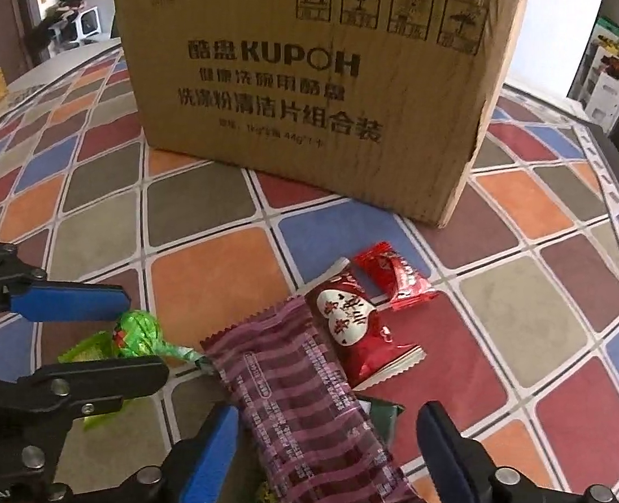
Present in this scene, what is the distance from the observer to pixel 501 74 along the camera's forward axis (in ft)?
0.400

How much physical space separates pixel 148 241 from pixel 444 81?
0.580 ft

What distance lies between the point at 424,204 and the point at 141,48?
0.204 meters

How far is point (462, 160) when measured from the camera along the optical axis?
0.155 m

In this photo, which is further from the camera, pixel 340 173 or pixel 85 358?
pixel 340 173

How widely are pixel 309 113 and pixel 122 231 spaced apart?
13.3 centimetres

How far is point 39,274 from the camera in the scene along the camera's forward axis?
0.395 feet

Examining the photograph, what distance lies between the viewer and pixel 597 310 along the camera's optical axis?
0.534 feet

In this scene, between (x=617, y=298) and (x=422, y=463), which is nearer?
(x=422, y=463)

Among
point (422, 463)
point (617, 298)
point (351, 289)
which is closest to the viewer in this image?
point (422, 463)

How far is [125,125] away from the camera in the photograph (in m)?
0.299

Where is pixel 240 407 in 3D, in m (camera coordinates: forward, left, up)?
(0.114, 0.025, -0.055)

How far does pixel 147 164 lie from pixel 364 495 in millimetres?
259

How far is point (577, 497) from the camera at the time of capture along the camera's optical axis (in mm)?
50

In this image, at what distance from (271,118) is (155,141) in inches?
4.51

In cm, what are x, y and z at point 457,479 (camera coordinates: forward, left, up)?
(6.6, -3.6, -5.5)

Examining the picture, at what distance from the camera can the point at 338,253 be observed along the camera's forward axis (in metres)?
0.184

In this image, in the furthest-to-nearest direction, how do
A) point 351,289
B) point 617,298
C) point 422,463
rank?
point 617,298, point 351,289, point 422,463

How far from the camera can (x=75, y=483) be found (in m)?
0.101

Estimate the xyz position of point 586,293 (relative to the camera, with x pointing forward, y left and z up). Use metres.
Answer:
(0.171, -0.177, -0.019)

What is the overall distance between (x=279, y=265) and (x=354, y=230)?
0.048 meters

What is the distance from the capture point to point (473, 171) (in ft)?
0.801

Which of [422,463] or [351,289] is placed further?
[351,289]
